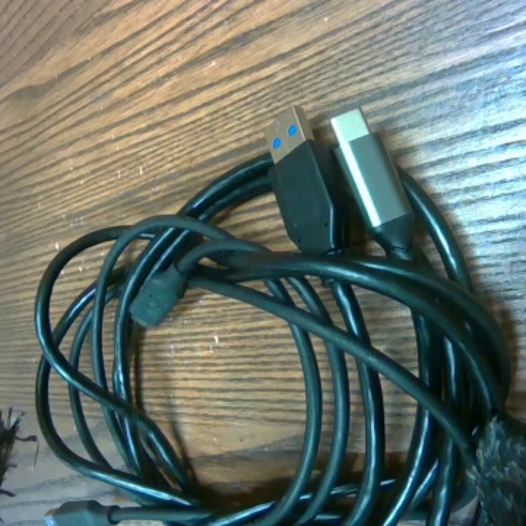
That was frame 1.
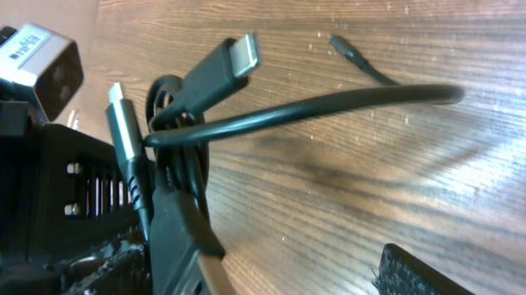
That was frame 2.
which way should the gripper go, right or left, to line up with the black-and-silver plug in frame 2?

left

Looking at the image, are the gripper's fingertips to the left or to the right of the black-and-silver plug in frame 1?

left

